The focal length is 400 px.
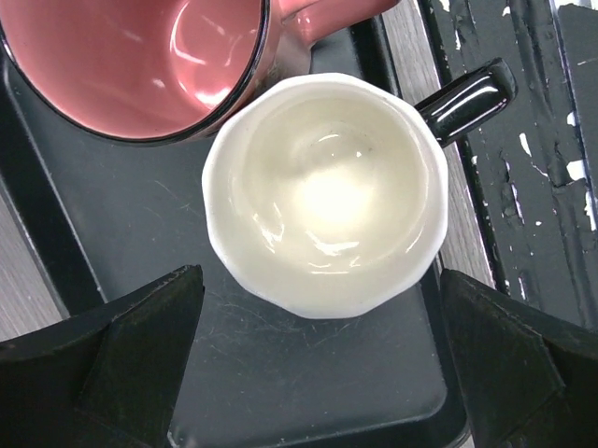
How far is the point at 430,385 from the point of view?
27.1 cm

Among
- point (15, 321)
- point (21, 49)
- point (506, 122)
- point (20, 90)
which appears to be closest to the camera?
point (21, 49)

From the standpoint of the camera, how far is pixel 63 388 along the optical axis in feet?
0.241

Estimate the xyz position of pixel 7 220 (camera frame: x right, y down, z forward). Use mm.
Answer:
(-197, -2, 286)

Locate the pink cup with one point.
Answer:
[136,56]

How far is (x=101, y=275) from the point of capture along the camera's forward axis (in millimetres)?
286

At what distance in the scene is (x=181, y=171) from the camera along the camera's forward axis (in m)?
0.258

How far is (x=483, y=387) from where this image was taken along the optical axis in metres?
0.104

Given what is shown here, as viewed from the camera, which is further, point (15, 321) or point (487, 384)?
point (15, 321)

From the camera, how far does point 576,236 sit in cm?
23.2

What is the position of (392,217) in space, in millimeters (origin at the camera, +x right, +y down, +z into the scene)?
(32, -2, 137)

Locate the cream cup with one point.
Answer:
[323, 197]

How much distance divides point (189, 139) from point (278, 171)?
0.102ft

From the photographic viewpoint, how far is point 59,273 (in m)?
0.268

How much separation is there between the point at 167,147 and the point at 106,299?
4.64 inches

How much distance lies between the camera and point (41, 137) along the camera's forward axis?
266mm

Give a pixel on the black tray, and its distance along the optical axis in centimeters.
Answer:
(24,215), 25.7 centimeters

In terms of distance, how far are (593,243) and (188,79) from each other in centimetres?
25.9

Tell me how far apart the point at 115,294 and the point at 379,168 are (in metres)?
0.228

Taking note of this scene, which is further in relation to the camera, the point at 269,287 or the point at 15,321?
the point at 15,321
